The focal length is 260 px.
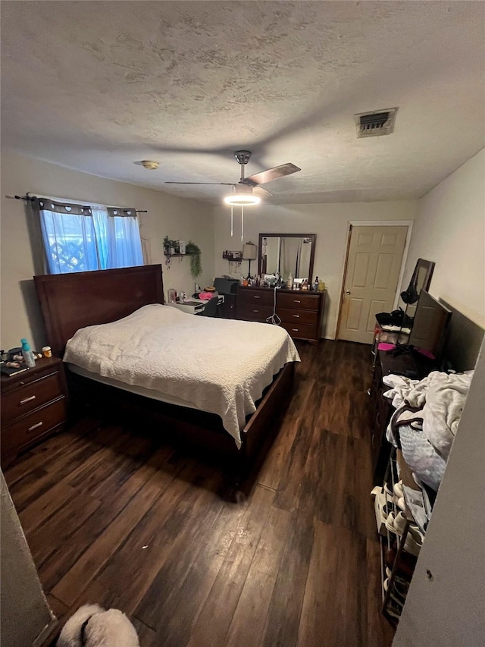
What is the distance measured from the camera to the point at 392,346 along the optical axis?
99.6 inches

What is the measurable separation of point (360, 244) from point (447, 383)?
353 centimetres

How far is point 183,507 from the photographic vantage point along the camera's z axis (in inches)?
66.9

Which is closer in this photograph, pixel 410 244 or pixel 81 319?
pixel 81 319

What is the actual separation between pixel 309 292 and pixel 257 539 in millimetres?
3422

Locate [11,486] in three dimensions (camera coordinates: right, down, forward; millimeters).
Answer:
(-1621, 1144, 1794)

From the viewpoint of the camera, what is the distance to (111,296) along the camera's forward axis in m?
3.01

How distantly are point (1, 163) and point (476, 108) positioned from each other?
10.5 feet

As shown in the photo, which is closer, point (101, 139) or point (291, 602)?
point (291, 602)

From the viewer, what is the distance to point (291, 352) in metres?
2.87

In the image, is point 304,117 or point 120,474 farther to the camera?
point 120,474

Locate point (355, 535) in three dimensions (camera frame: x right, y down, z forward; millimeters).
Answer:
(686, 1289, 1558)

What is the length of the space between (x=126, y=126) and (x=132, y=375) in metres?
1.74

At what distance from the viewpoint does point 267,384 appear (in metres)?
2.33

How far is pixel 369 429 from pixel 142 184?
3.77 metres

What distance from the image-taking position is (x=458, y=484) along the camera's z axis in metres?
0.65

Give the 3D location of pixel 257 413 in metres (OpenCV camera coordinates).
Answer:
(0.12, 0.72, 2.05)

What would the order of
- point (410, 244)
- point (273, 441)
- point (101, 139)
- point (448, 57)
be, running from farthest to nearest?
point (410, 244)
point (273, 441)
point (101, 139)
point (448, 57)

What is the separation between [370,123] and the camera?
143cm

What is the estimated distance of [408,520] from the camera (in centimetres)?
107

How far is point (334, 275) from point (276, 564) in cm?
397

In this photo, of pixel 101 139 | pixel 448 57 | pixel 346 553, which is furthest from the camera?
pixel 101 139

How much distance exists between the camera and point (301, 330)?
4422 millimetres
